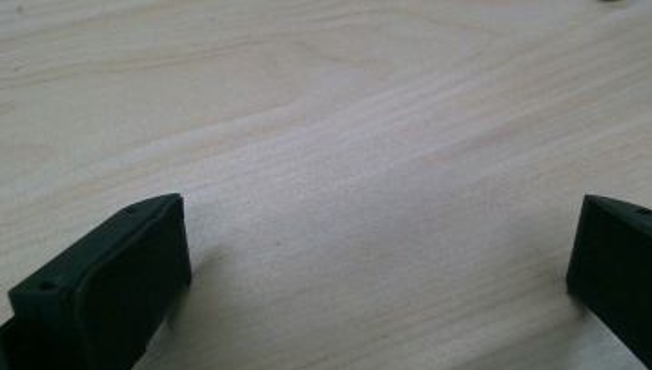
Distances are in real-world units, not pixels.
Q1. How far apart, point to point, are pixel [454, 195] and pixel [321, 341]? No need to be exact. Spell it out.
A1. five centimetres

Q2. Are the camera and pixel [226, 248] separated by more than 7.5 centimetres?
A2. yes

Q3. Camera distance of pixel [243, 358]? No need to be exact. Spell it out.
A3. nine centimetres

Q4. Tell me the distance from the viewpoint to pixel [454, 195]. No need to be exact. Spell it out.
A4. eleven centimetres

